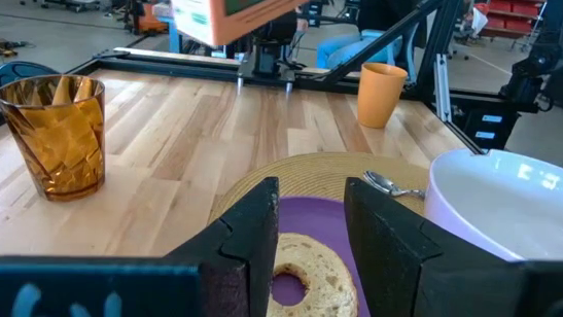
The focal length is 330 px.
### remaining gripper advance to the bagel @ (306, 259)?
12.9 centimeters

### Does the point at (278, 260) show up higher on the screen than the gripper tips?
no

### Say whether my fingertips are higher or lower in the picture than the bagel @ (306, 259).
higher

